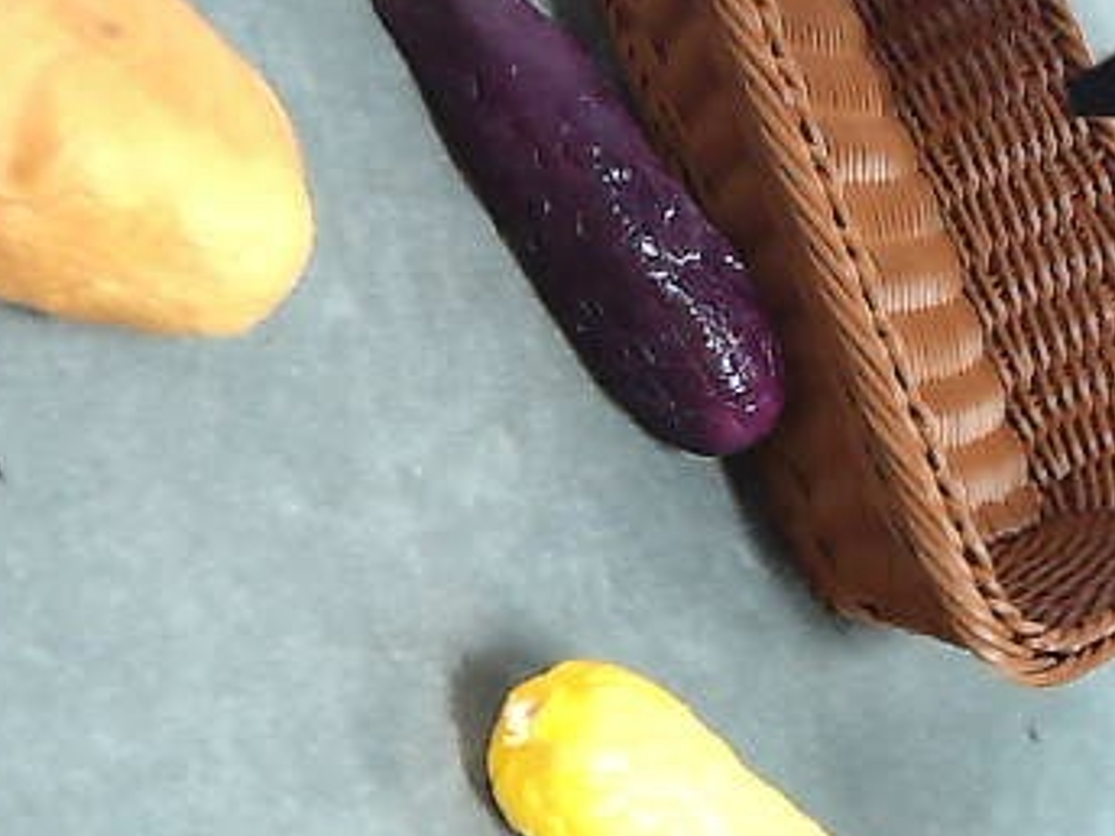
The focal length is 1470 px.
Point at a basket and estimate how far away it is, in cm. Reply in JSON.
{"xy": [1006, 464], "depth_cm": 47.8}
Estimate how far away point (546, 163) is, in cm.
35.2
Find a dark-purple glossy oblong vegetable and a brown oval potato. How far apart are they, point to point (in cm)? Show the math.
Dark-purple glossy oblong vegetable: at (646, 286), depth ~ 35.0 cm
Brown oval potato: at (4, 98), depth ~ 23.1 cm
Difference in the image plane ~ 12.1 cm
Depth difference = 35.0 - 23.1 = 11.9 cm
Straight-line distance = sqrt(difference in the image plane**2 + depth difference**2) = sqrt(12.1**2 + 11.9**2) = 17.0 cm
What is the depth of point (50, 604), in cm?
27.0
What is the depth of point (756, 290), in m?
0.366
